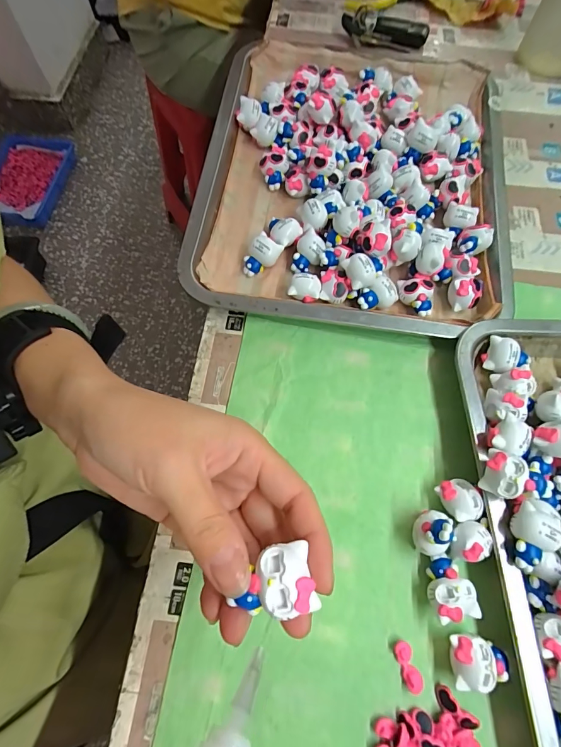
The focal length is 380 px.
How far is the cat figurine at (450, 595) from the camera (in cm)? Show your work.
Opposite edges: (442, 557), (458, 623)
Actual size ~ 4.0 cm
Size in pixels = sqrt((458 - 442)**2 + (623 - 557)**2) = 68 px
Depth = focal length * actual size / size in pixels = 380 * 4.0 / 68 = 22.4 cm
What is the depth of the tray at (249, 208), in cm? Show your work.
Opposite edges: (181, 242), (510, 242)
Actual size ~ 29.5 cm
Size in pixels = 510 - 181 = 329 px
Depth = focal length * actual size / size in pixels = 380 * 29.5 / 329 = 34.1 cm
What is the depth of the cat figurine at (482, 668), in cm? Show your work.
Opposite edges: (479, 637), (479, 693)
Actual size ~ 3.1 cm
Size in pixels = 693 - 637 = 56 px
Depth = focal length * actual size / size in pixels = 380 * 3.1 / 56 = 21.0 cm
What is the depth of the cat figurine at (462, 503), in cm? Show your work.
Opposite edges: (440, 500), (483, 501)
Actual size ~ 2.7 cm
Size in pixels = sqrt((483 - 440)**2 + (501 - 500)**2) = 43 px
Depth = focal length * actual size / size in pixels = 380 * 2.7 / 43 = 23.9 cm
